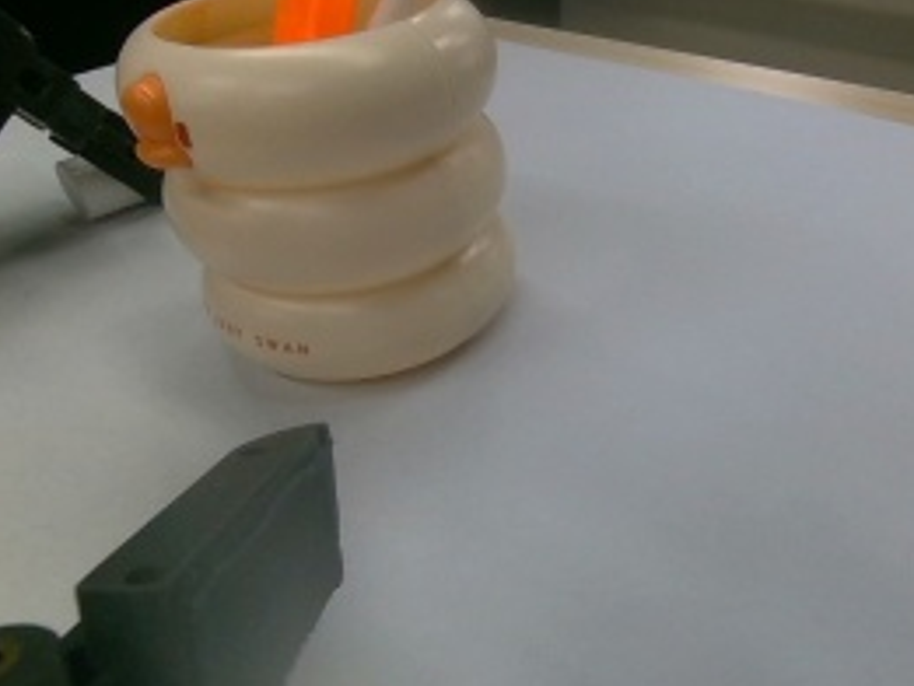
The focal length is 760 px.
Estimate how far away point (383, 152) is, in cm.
19.0
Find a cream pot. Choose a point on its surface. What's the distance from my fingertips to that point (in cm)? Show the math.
Where the fingertips would meet: pixel (629, 470), depth ≈ 11.2 cm
Cream pot: pixel (327, 204), depth ≈ 19.5 cm
Forward = object depth − fingertip depth = 19.5 − 11.2 = 8.3 cm
Right of the fingertips ≈ -7.1 cm
Down from the fingertips ≈ -6.2 cm
Distance = √(forward² + right² + down²) = √(8.3² + (-7.1)² + (-6.2)²) = 12.6 cm
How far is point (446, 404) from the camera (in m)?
0.227
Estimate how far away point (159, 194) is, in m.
0.323
